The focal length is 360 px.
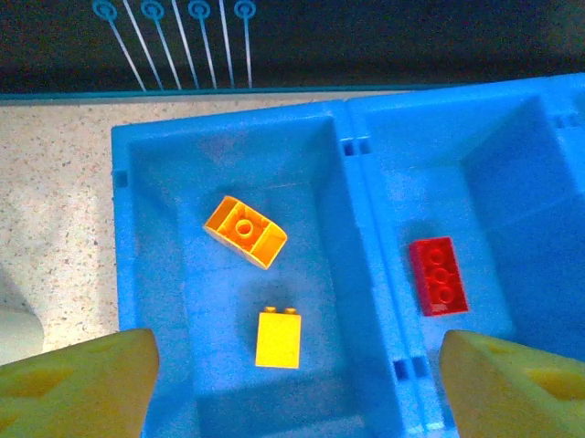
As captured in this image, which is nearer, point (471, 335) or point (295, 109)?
point (471, 335)

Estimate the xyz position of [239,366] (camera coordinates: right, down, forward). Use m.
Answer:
(-0.044, 0.121, 0.288)

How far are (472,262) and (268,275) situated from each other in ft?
0.61

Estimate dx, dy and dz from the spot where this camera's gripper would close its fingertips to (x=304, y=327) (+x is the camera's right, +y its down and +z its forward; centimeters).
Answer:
(0.9, 5.7, 20.6)

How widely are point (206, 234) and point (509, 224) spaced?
25.6 cm

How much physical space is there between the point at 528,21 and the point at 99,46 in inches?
15.33

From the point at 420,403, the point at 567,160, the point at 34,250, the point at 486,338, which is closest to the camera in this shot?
the point at 486,338

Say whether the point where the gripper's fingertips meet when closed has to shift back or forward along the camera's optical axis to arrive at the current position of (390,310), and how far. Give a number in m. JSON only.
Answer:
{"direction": "forward", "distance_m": 0.109}

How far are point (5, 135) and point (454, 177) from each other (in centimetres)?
43.3

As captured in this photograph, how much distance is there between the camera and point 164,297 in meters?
0.25

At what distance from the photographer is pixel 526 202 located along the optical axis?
266 mm

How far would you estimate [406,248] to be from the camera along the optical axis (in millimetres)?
321

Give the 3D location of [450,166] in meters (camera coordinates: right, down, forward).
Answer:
(0.154, -0.051, 0.347)

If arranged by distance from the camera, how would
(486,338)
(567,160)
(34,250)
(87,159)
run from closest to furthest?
(486,338) → (567,160) → (34,250) → (87,159)

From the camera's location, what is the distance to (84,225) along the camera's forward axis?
1.033 ft

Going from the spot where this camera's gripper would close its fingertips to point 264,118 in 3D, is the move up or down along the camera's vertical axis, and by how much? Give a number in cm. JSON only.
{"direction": "up", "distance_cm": 10.1}

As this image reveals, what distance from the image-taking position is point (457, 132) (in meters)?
0.29

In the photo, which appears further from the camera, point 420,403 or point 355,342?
point 355,342

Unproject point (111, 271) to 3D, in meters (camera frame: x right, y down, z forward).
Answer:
(-0.157, 0.046, 0.306)

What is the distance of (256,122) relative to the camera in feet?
0.78

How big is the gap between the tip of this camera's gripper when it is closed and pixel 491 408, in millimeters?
45

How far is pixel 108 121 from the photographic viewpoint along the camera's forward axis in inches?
13.59

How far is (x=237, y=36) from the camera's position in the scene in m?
0.31

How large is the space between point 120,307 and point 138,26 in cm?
23.7

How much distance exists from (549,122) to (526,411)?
0.823ft

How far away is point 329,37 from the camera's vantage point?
32.5 centimetres
